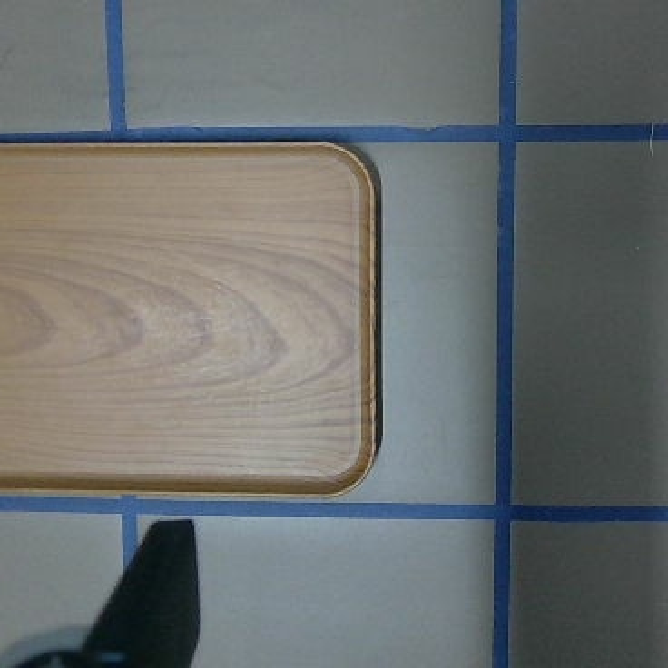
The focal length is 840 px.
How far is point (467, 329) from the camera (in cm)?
52.6
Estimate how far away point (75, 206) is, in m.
0.53
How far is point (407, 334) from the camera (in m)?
0.53
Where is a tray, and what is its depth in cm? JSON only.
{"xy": [131, 313], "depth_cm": 53.5}
